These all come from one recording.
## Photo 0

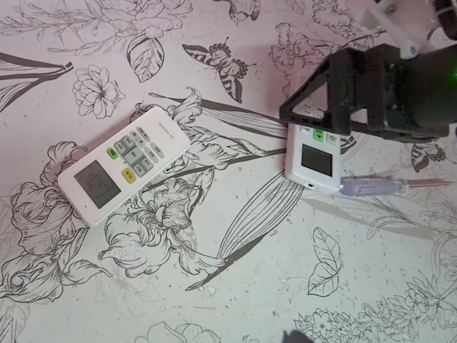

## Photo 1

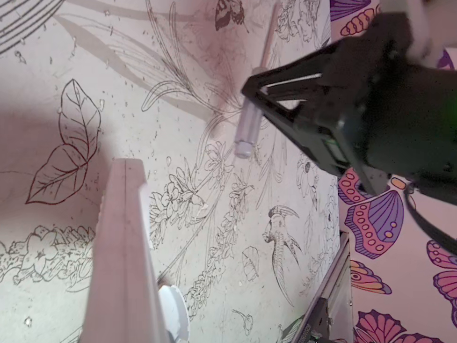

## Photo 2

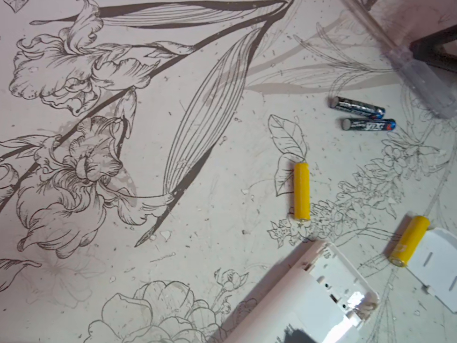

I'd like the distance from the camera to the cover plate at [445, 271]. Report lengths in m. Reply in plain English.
From where the picture was taken, the cover plate at [445, 271] is about 0.308 m away.
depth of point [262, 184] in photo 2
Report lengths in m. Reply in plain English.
Seen from the camera, point [262, 184] in photo 2 lies at a depth of 0.271 m.
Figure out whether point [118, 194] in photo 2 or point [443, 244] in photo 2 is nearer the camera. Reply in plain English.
Comparing point [443, 244] in photo 2 and point [118, 194] in photo 2, the smaller distance from the camera belongs to point [118, 194] in photo 2.
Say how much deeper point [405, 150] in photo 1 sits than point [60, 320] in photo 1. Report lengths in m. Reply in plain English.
The offset in depth of point [405, 150] in photo 1 relative to point [60, 320] in photo 1 is 0.053 m.
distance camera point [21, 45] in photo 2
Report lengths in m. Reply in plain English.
Along the camera's viewing axis, point [21, 45] in photo 2 is 0.221 m out.
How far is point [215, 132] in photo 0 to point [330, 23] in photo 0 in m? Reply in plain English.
Point [330, 23] in photo 0 lies at a distance from point [215, 132] in photo 0 of about 0.274 m.
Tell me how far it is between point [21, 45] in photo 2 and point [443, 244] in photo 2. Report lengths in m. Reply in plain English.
A string stretched from point [21, 45] in photo 2 to point [443, 244] in photo 2 would measure 0.369 m.
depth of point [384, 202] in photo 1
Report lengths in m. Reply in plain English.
From the lens, point [384, 202] in photo 1 is about 0.723 m away.
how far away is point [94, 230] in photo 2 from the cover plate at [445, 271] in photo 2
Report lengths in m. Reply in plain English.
The direct distance between the cover plate at [445, 271] in photo 2 and point [94, 230] in photo 2 works out to 0.270 m.
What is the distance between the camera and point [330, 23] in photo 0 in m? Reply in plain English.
Relative to the camera, point [330, 23] in photo 0 sits at a depth of 0.525 m.
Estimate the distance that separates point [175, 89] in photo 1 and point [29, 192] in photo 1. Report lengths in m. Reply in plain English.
Between point [175, 89] in photo 1 and point [29, 192] in photo 1, the distance is 0.133 m.
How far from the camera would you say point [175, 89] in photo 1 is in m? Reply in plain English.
The depth at point [175, 89] in photo 1 is 0.233 m.
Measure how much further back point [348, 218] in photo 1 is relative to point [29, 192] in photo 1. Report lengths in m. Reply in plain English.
The extra depth of point [348, 218] in photo 1 over point [29, 192] in photo 1 is 0.629 m.
